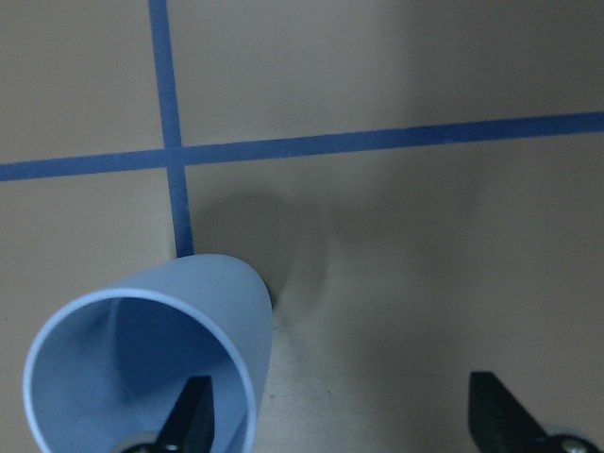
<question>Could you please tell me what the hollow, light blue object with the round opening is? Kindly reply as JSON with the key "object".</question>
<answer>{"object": "cup"}</answer>
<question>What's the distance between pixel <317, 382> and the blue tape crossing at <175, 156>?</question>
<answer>Around 14.9 cm.</answer>
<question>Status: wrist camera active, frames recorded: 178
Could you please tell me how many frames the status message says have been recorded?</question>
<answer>178 frames</answer>
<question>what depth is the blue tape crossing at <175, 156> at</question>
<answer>Around 23.6 cm.</answer>
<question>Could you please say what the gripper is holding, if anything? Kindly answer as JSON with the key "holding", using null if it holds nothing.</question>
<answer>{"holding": null}</answer>
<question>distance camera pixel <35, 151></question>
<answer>Around 24.2 cm.</answer>
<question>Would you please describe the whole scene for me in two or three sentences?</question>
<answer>A light blue cup lies on its side on a plain, greyish-beige surface, with its opening towards the lower left. Two dark blue lines cross on the surface behind it. Two black gripper fingers, spread apart, show at the bottom edge of the photo.</answer>
